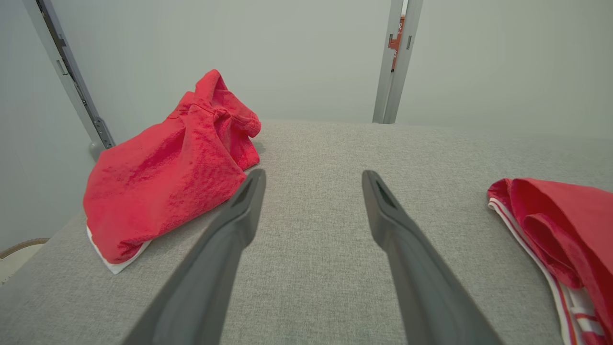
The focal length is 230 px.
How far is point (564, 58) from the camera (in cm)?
63.5
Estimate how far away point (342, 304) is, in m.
0.179
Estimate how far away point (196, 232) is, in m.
0.232
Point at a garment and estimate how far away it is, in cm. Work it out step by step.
Location: (169, 180)
Endpoints: (88, 233), (251, 110)
Size in pixels = √((251 - 88)² + (233 - 110)²) = 204 px
Real size ≈ 22.6 cm
Distance from the camera = focal length × real size / size in pixels = 230 × 22.6 / 204 = 25.5 cm
